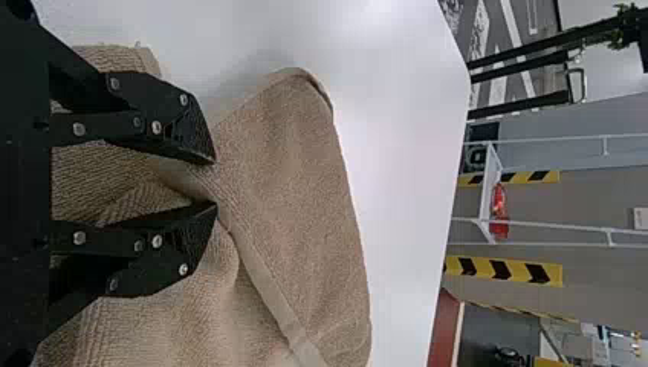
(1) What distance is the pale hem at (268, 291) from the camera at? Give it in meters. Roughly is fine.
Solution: about 0.3 m
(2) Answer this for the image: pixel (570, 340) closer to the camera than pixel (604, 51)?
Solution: yes
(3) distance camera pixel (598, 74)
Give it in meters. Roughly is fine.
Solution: about 7.8 m
